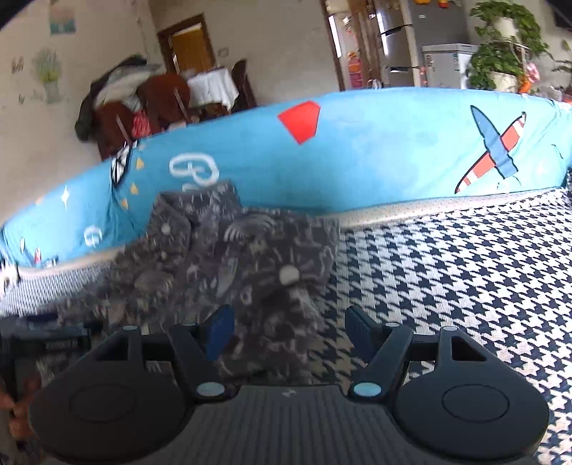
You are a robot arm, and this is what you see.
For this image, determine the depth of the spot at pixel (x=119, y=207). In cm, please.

The depth is 40.9 centimetres.

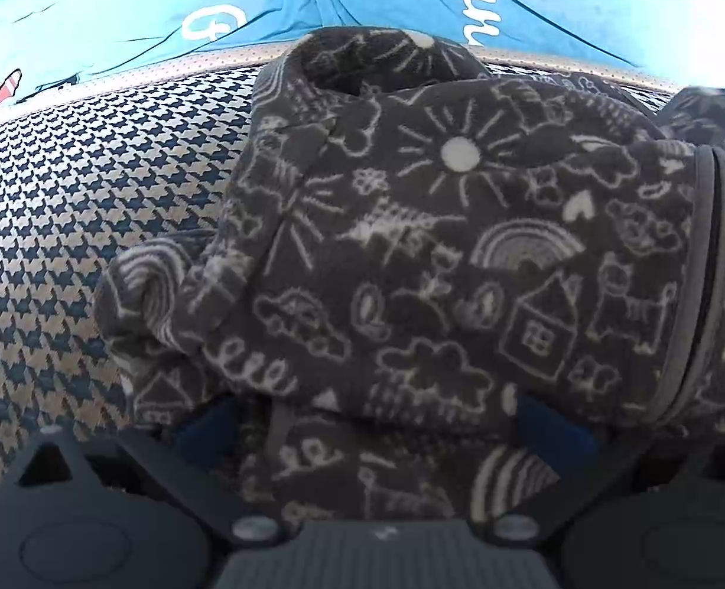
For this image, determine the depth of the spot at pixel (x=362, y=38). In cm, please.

The depth is 17.1 centimetres.

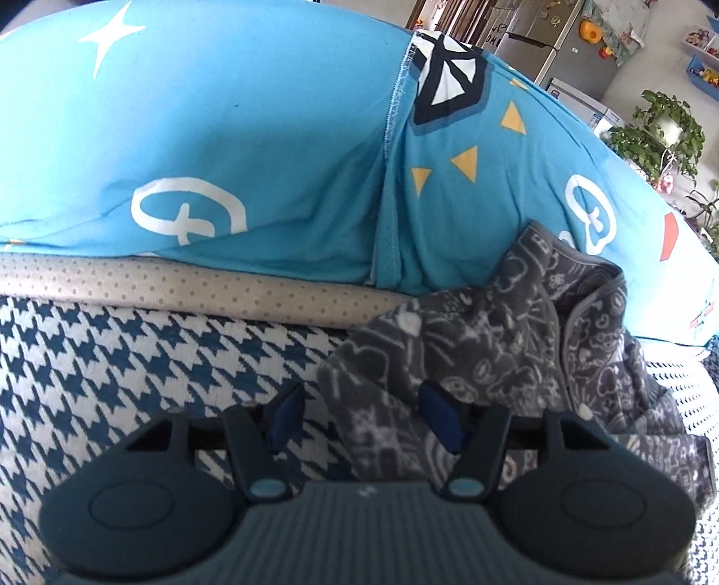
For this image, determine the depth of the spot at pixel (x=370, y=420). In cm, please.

The depth is 14.6 centimetres.

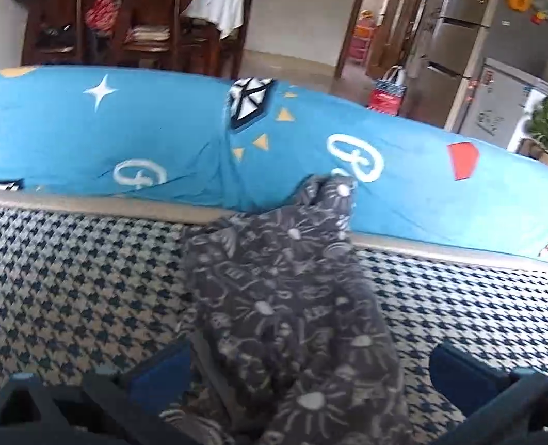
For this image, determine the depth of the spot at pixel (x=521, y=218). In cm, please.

The depth is 55.2 centimetres.

